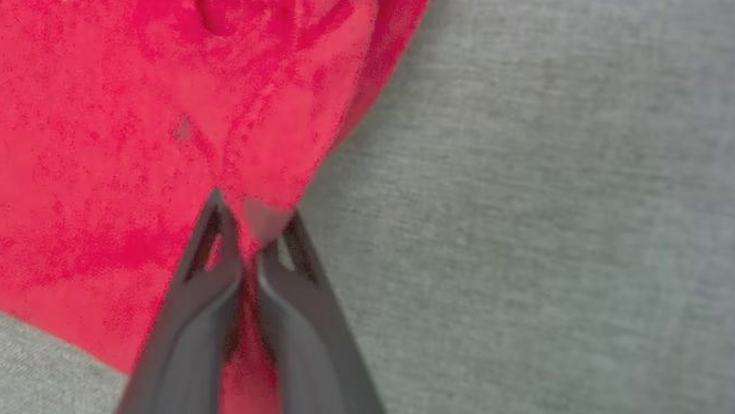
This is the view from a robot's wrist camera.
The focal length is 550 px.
Report the depth value at the spot at 108,26. Answer: Looks like 0.119m.
The spot at 560,395 — depth? Answer: The camera is 0.126m from the spot at 560,395.
Give the depth of the spot at 563,338 relative to the camera. Answer: Approximately 0.125m.
In three-dimensional space, how far apart are the spot at 563,338 and the spot at 328,371? Answer: About 0.072m apart.
Give me the depth of the spot at 438,52. Answer: The spot at 438,52 sits about 0.119m away.
Along the viewing direction, how far away is the spot at 328,371? Answer: Somewhere near 0.068m.
